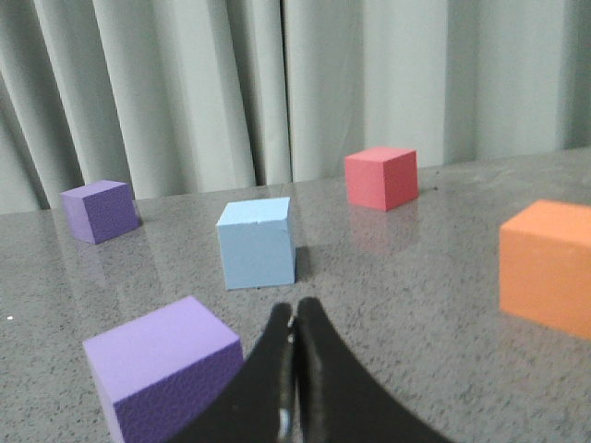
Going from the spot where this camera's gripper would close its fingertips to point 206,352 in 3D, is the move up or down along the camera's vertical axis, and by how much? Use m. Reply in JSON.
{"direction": "down", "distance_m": 0.034}

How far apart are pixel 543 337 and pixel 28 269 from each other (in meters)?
0.494

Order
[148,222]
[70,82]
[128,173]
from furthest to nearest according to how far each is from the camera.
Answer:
1. [128,173]
2. [70,82]
3. [148,222]

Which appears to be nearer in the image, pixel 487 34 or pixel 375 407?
pixel 375 407

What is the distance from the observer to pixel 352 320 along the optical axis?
0.328m

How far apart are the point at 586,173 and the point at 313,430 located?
61.1 centimetres

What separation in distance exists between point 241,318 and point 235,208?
0.356ft

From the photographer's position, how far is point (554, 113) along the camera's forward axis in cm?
66.6

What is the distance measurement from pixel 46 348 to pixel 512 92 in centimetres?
66.8

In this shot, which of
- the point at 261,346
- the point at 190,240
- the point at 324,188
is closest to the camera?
the point at 261,346

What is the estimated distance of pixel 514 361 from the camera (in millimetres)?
268

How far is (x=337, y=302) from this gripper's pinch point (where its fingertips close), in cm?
24.5

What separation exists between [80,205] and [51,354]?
0.239 metres

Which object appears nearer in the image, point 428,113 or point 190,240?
point 190,240

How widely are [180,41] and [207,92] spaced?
0.080 m

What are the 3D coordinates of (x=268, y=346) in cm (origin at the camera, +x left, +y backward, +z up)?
(0.5, -9.0, -2.7)

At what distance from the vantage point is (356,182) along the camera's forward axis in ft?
1.814

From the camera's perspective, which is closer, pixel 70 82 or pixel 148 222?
pixel 148 222

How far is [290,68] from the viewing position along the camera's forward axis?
0.664 m

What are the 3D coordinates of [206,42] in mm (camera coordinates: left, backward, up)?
(123, -653, 240)

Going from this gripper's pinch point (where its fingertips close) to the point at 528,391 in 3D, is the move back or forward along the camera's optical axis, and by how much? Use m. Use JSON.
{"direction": "forward", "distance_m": 0.128}

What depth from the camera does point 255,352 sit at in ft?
0.291

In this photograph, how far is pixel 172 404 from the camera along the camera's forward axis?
20.4 cm

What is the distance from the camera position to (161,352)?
0.217 m

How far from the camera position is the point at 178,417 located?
207mm

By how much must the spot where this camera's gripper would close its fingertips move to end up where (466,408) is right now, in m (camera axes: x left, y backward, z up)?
(-0.088, -0.123, -0.071)

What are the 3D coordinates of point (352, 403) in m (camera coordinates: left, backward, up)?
(-0.009, -0.071, -0.030)
